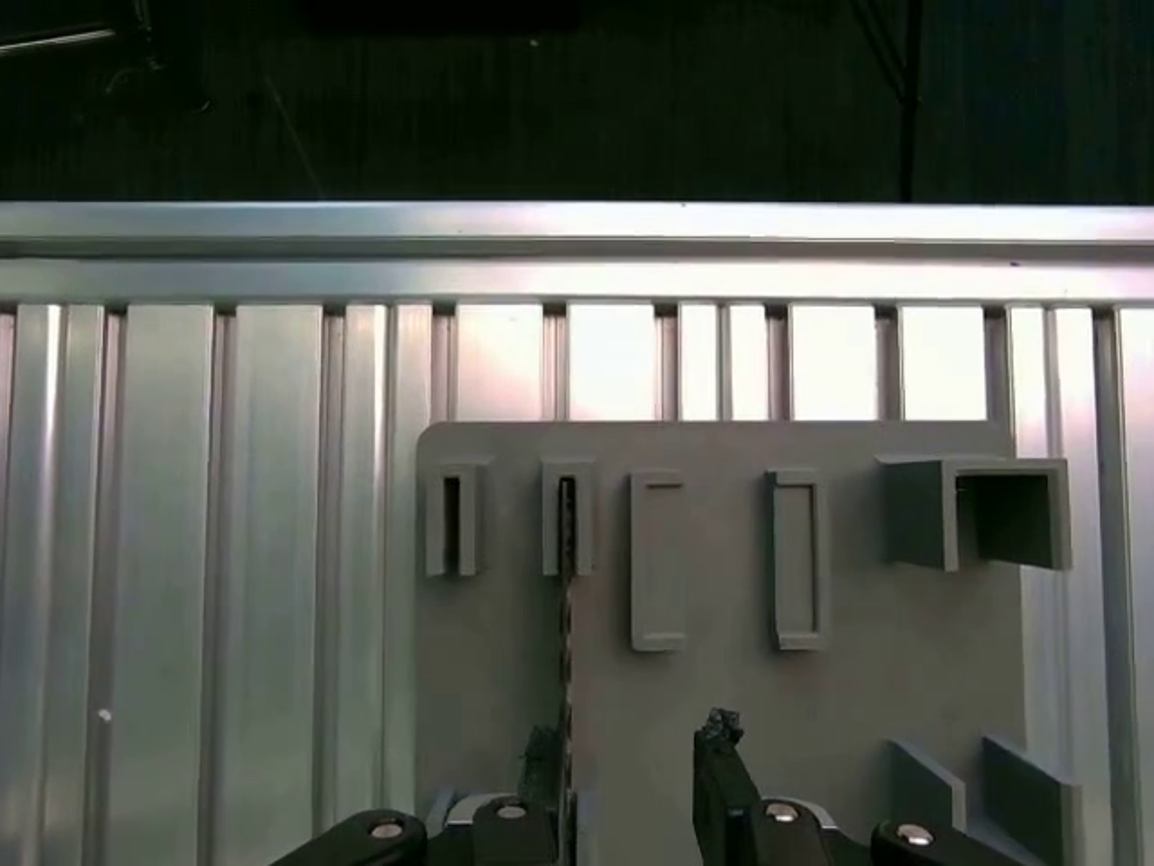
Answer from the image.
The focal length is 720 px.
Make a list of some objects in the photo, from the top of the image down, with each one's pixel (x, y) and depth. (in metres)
- thin dark chain: [567, 552], 0.227 m
- gray plastic board: [745, 569], 0.244 m

